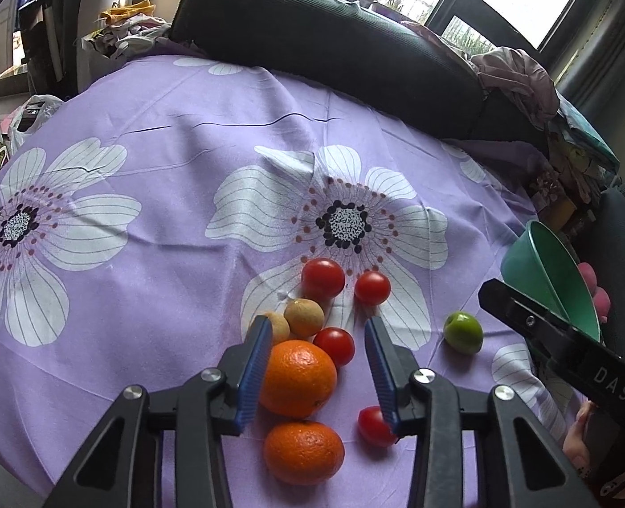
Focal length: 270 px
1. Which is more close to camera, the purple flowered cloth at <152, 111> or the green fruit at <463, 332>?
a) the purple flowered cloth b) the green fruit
b
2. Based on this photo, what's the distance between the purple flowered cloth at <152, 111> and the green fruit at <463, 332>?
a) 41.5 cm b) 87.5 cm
a
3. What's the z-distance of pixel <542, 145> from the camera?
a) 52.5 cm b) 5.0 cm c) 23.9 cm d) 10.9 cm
a
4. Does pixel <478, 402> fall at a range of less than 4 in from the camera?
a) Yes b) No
a
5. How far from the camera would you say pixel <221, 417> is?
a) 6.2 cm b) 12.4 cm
a
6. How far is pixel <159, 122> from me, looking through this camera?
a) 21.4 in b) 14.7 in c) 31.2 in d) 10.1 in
d
